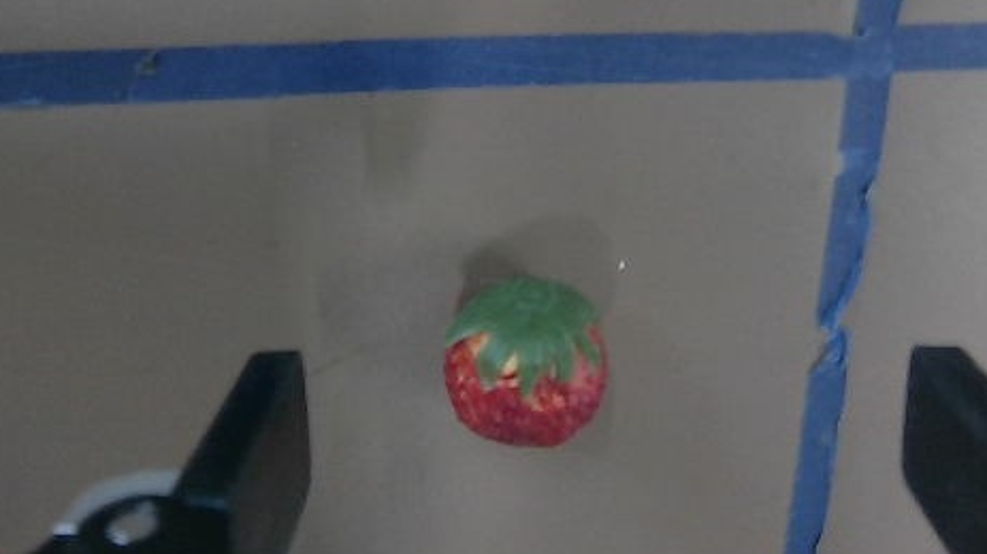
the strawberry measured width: 30 millimeters
